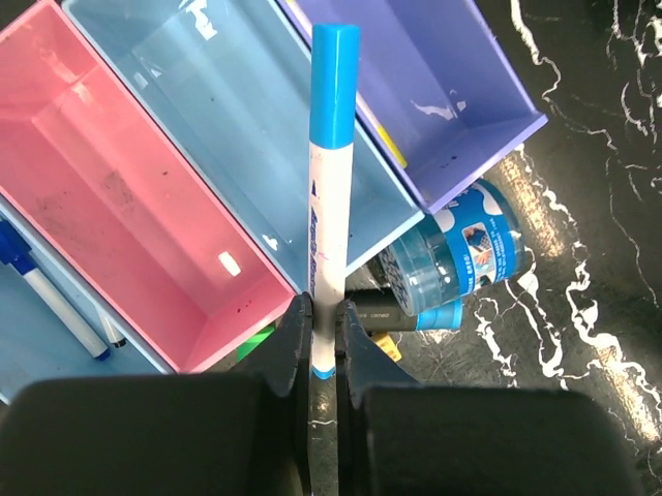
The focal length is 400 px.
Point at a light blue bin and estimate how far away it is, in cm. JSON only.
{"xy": [217, 69], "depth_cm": 23.7}
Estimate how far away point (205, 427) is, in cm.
4.3
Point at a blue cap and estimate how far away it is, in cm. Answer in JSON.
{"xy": [334, 80], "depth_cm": 10.2}
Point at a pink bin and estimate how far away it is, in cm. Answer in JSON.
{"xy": [90, 169], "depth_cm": 24.2}
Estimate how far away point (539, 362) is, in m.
0.317
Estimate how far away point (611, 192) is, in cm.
29.2
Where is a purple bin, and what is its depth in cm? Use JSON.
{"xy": [440, 85], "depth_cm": 25.3}
